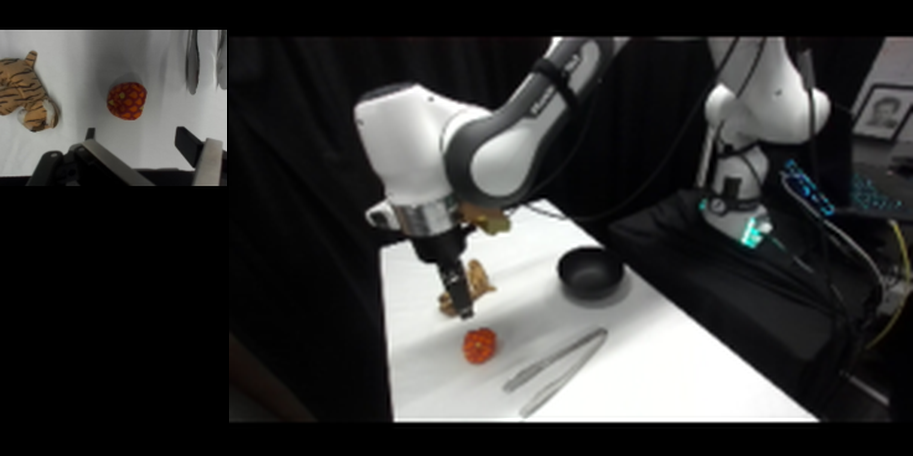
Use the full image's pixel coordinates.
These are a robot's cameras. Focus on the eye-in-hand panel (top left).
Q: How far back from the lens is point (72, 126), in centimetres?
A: approx. 30 cm
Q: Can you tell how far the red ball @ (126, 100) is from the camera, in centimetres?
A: approx. 24 cm
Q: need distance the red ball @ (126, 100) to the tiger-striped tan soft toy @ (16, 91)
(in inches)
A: approx. 7 in
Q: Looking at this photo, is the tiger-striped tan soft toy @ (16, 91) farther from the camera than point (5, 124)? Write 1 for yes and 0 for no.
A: 0
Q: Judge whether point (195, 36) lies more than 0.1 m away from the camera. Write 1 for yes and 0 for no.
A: 1
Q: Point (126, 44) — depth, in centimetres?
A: approx. 26 cm
